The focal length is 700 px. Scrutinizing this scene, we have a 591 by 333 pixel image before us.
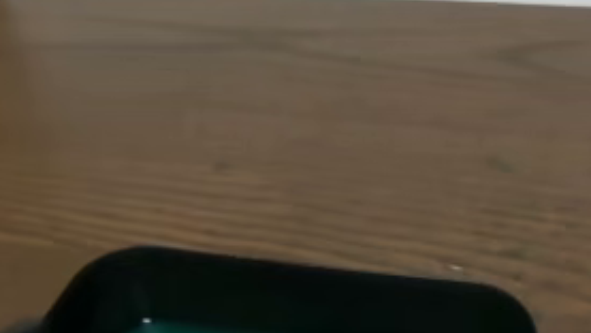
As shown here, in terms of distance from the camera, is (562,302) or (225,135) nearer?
(562,302)

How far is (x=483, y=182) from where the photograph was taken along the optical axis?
386 mm

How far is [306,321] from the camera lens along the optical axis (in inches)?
11.95

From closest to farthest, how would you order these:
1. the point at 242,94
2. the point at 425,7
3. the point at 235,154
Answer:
the point at 235,154 < the point at 242,94 < the point at 425,7

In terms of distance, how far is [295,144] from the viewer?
43.8 centimetres

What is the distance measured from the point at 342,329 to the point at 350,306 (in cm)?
1.3

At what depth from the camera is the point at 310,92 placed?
486mm

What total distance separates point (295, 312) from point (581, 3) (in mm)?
393

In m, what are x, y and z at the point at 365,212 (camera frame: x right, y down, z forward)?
(0.039, 0.024, 0.377)

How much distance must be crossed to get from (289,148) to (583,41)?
0.251m

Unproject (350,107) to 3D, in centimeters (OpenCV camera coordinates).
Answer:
(3.8, -4.0, 46.4)

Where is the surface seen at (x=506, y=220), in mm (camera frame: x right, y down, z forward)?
(112, 29, 359)

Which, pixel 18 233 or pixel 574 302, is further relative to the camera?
pixel 18 233

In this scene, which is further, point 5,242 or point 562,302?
point 5,242

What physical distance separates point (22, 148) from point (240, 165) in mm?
148

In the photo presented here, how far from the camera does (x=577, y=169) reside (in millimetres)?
385

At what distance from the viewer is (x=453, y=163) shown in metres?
0.403

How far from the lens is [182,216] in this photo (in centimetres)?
39.0

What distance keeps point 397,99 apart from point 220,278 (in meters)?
0.218

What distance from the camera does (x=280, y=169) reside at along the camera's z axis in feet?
1.364

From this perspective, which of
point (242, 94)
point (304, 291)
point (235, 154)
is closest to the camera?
point (304, 291)

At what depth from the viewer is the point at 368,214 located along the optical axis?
37.5 centimetres

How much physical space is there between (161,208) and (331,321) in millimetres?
140
